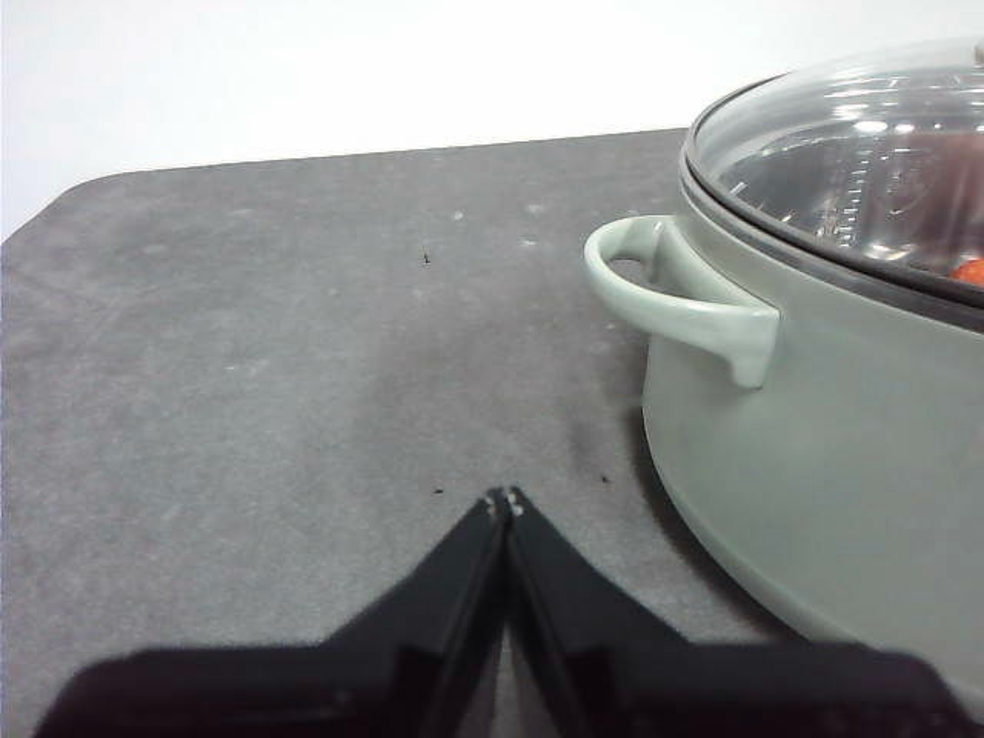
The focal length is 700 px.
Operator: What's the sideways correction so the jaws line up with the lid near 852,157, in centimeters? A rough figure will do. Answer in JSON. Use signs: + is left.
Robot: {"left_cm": -15}
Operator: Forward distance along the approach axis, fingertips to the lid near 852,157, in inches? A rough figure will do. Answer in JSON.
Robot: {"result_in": 8}
